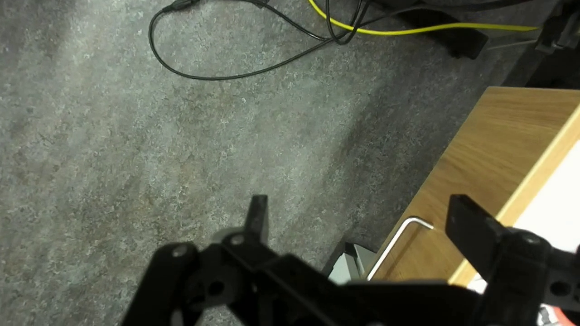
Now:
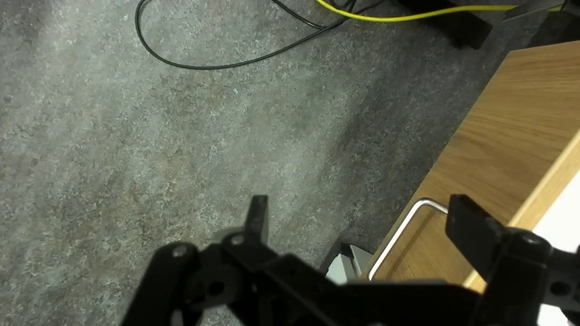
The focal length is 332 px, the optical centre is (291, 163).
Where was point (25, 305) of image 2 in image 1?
[48, 301]
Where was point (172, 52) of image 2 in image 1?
[184, 64]
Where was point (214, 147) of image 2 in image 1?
[224, 153]
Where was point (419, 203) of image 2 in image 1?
[408, 220]
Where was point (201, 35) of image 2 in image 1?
[211, 47]
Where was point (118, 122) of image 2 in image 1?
[133, 130]
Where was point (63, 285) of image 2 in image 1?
[84, 282]
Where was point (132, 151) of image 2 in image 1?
[147, 157]
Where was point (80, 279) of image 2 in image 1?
[100, 276]
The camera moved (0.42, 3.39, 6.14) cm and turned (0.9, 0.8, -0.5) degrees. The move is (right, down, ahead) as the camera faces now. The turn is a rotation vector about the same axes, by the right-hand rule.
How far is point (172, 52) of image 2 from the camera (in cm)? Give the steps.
In image 1: (184, 64)
Lens distortion: small
Without the rotation = (184, 64) rotated by (-0.9, -0.8, 0.5) degrees = (180, 68)
Disparity in y = 68 - 52 = 16 px
Pixels from centre = 68 - 163 = -95 px
Depth = (focal length * move down - pixels from centre * move ahead) / disparity = (332 * 3.39 - (-95) * 6.14) / 16 = (1125.48 - (-583.3)) / 16 = 1708.78 / 16 = 106.8 cm
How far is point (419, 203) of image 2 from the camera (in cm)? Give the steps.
In image 1: (408, 220)
Lens distortion: small
Without the rotation = (408, 220) rotated by (-0.9, -0.8, 0.5) degrees = (403, 226)
Disparity in y = 226 - 203 = 23 px
Pixels from centre = 226 - 163 = 63 px
Depth = (focal length * move down - pixels from centre * move ahead) / disparity = (332 * 3.39 - 63 * 6.14) / 23 = (1125.48 - 386.82) / 23 = 738.66 / 23 = 32.1 cm
